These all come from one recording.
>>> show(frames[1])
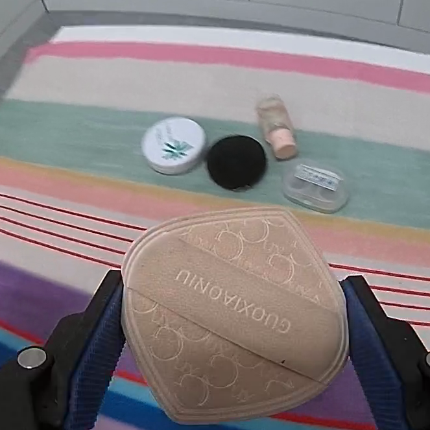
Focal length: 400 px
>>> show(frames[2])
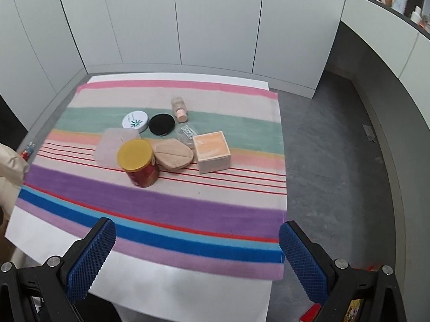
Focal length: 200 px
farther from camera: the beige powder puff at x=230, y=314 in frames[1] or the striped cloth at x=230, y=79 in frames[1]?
The striped cloth is more distant.
